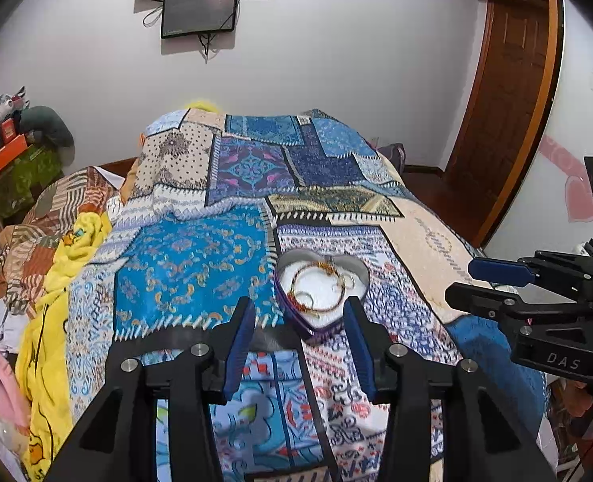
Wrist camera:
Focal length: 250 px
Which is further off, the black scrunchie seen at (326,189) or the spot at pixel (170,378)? Not in this picture
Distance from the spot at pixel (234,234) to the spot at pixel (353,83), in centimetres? 148.8 cm
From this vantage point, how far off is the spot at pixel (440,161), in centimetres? 198.3 cm
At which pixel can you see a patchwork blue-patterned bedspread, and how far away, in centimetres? (196,272), 27.0 cm
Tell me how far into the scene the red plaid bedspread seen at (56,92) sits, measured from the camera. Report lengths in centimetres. No red plaid bedspread in this image
